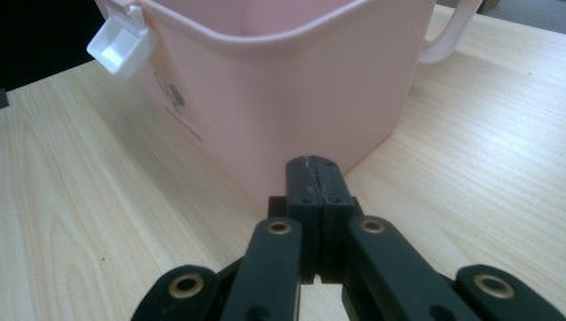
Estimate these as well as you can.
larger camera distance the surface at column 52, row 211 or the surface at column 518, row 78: the surface at column 518, row 78
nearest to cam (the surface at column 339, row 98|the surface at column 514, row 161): the surface at column 339, row 98
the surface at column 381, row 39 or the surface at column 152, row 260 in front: the surface at column 381, row 39
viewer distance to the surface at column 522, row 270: 0.166 metres
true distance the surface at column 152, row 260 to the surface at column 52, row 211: 0.099 metres
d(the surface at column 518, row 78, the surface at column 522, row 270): 0.215 metres
